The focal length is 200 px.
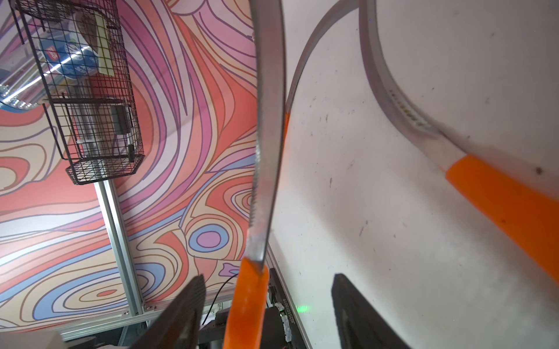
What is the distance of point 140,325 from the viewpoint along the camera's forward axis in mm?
596

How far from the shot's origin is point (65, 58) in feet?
0.929

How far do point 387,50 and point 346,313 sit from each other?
15.4 cm

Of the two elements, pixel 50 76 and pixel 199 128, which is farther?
pixel 199 128

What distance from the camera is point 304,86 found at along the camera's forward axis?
25.4cm

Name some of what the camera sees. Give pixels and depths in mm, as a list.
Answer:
- loose sickle (499,205): 83 mm

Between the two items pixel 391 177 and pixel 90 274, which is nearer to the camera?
pixel 391 177

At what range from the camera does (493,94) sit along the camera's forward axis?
88 millimetres

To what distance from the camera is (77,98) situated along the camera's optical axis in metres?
0.329

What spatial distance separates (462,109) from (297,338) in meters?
0.354

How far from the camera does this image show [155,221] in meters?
0.544

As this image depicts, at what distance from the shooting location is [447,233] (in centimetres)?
10.9

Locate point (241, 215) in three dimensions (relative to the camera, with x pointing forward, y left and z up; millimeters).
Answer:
(611, 92, -118)

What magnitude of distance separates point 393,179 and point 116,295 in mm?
768

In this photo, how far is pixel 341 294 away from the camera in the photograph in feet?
0.273

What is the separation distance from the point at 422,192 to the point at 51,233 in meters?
0.734

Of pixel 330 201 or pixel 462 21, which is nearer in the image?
pixel 462 21

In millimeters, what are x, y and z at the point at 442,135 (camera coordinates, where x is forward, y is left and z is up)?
(108, -95, 20)
